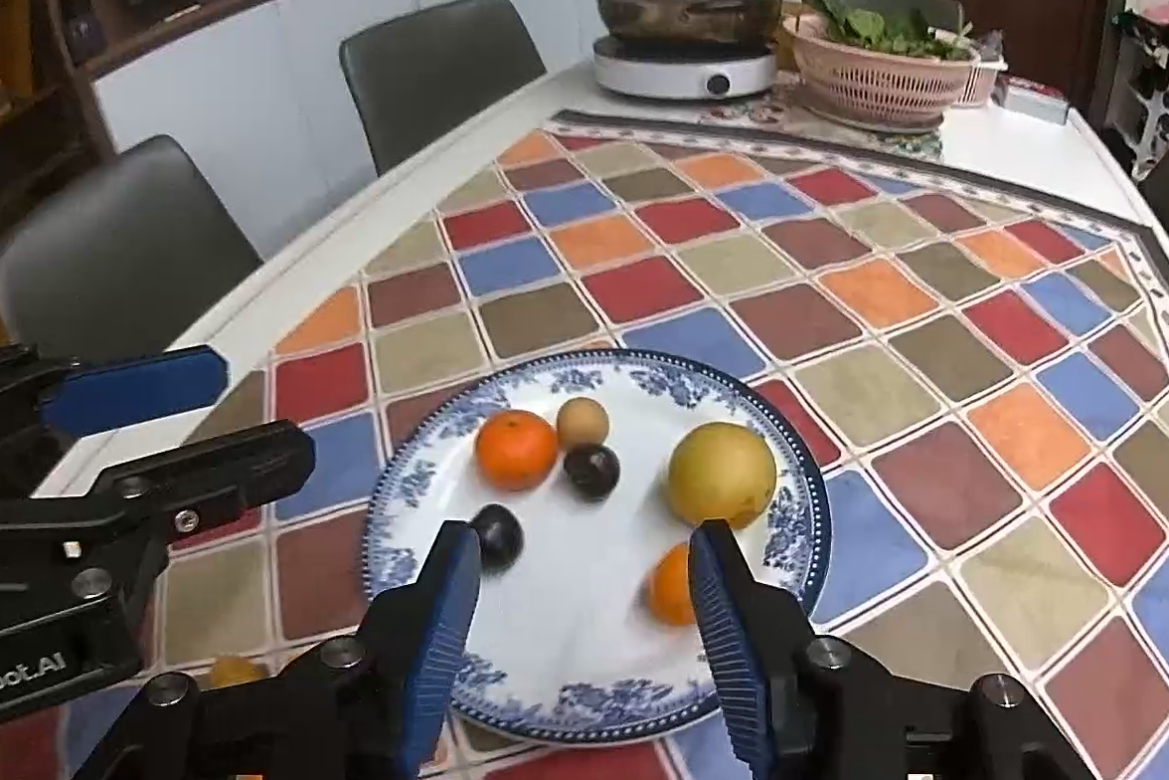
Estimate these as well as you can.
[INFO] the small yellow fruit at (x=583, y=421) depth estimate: 11.9 inches
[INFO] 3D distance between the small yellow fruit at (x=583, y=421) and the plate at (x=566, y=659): 4.6 inches
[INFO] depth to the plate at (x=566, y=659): 9.1 inches
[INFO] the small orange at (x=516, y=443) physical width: 1.6 inches
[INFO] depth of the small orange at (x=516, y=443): 11.3 inches
